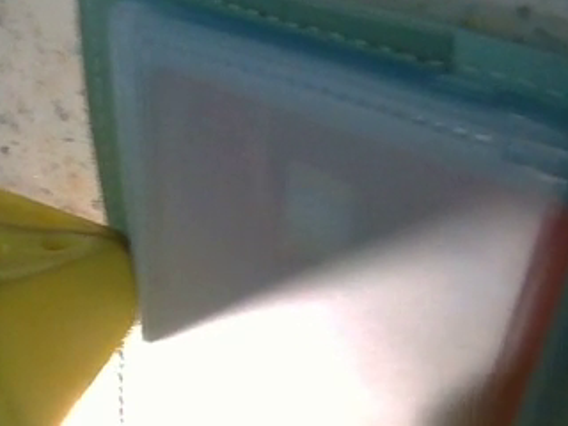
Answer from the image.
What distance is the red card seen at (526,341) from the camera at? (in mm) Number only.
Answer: 66
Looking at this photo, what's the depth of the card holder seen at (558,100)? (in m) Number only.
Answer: 0.07
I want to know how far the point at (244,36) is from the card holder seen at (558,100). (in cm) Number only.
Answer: 3
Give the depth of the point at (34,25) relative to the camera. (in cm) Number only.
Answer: 12
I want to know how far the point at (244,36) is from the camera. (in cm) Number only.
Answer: 8
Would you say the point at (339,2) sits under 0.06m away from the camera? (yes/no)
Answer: no
